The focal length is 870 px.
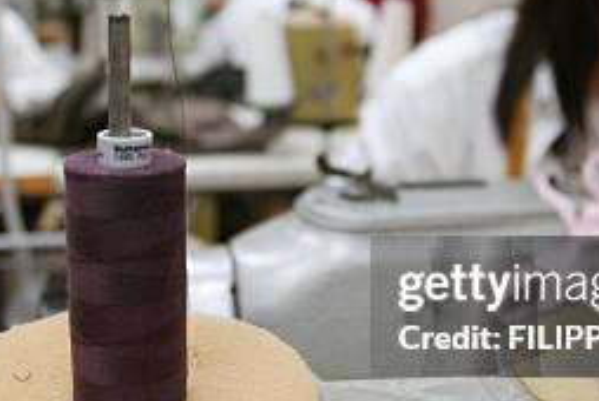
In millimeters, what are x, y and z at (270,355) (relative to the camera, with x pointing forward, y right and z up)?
(410, -14, -72)

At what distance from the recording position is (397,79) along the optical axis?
1.29 metres

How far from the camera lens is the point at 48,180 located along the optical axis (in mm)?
1890

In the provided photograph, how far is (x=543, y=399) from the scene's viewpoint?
1.39 ft

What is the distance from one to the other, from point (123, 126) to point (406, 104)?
3.18ft

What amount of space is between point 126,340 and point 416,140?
0.95m

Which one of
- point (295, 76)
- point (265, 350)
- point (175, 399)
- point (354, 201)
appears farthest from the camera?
point (295, 76)

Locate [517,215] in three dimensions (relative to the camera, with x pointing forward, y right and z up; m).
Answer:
(0.65, 0.16, -0.01)

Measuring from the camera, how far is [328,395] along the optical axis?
408mm

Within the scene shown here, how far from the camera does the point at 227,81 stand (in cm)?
234

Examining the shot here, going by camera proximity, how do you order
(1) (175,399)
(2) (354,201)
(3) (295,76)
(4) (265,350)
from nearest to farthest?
(1) (175,399), (4) (265,350), (2) (354,201), (3) (295,76)

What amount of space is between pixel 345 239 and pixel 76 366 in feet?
0.92

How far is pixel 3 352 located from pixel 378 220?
0.29m

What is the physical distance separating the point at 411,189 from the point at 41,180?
4.61 feet

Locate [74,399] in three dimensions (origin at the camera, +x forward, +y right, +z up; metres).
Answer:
(0.35, -0.09, -0.08)

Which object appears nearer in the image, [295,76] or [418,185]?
[418,185]

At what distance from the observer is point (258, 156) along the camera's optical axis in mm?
2066

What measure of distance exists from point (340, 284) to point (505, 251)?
0.10 m

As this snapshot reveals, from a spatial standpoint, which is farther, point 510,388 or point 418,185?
point 418,185

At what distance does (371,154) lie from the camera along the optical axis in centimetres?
120

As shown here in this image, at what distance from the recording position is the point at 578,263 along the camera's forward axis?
49cm

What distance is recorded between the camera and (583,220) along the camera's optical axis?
2.03 ft

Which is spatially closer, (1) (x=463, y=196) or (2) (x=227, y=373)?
(2) (x=227, y=373)
